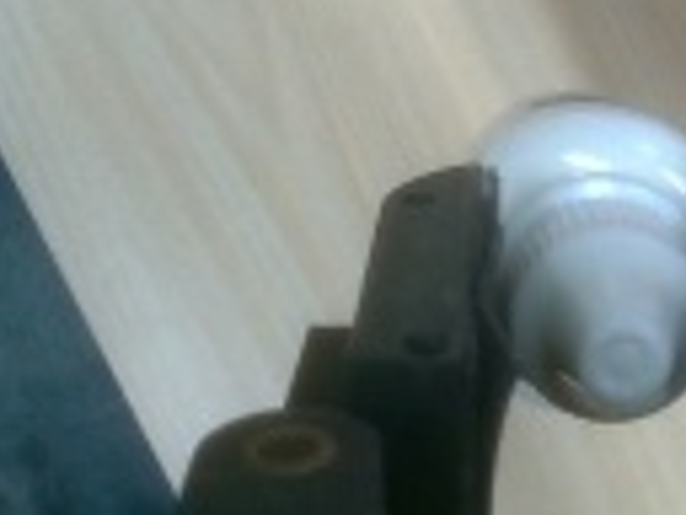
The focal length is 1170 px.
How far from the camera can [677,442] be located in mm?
261

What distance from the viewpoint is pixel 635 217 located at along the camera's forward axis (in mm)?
96

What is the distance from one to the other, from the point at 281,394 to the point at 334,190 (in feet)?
0.16

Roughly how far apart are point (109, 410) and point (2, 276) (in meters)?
0.05

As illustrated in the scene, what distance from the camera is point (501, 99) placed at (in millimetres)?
257

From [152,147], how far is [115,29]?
0.093 feet

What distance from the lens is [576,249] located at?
9.3cm

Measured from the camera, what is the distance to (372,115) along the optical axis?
264 millimetres

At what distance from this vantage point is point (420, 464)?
7.7 centimetres

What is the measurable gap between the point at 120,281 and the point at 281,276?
0.126ft

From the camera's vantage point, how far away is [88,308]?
0.28 meters

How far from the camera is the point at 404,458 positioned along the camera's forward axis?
0.08 meters

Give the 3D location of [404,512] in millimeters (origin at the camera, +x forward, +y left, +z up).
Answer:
(78, -4, -17)

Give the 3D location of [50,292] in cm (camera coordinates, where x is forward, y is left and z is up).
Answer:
(34.1, 8.0, -0.9)

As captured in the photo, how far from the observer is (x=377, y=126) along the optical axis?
0.26 metres

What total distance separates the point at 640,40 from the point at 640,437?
90mm

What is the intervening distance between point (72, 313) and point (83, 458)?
0.05 meters

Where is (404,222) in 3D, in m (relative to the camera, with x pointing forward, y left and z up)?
(0.097, -0.005, 0.003)
